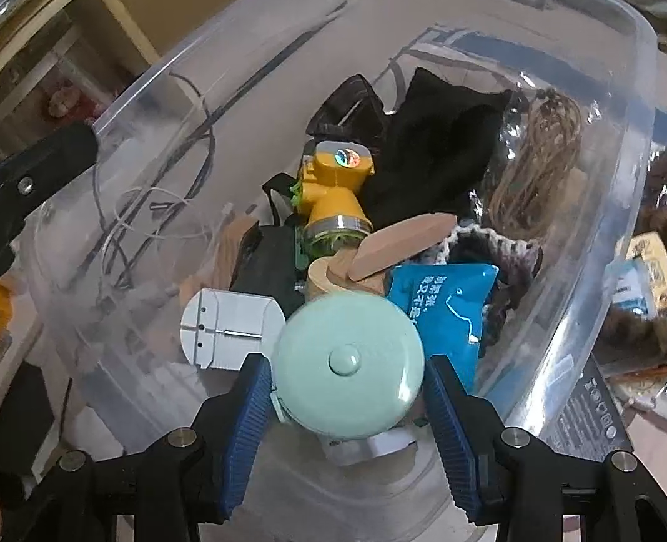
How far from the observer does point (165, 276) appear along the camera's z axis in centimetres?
39.1

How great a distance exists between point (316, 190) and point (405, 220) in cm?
6.8

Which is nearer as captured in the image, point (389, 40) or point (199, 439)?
point (199, 439)

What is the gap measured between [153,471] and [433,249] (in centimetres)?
22.8

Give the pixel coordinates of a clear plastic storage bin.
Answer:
(621, 99)

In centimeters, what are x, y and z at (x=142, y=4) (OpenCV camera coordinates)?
(-35.2, -47.9, 51.1)

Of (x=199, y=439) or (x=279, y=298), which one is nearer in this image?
(x=199, y=439)

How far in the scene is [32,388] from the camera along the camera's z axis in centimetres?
41.3

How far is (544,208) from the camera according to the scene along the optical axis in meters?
0.227

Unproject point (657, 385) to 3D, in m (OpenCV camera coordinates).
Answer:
(0.251, 0.091, 0.212)

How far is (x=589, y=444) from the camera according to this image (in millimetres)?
192

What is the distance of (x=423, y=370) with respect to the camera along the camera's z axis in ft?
0.380

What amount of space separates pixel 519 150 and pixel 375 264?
13.0cm

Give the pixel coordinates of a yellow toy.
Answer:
(336, 193)

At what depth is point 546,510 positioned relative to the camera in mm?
53

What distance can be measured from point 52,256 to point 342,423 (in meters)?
0.190

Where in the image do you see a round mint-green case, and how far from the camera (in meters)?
[349, 371], 0.112 meters

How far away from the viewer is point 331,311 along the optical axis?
0.389ft

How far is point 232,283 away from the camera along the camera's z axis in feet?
0.902

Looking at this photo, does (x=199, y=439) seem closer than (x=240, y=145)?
Yes
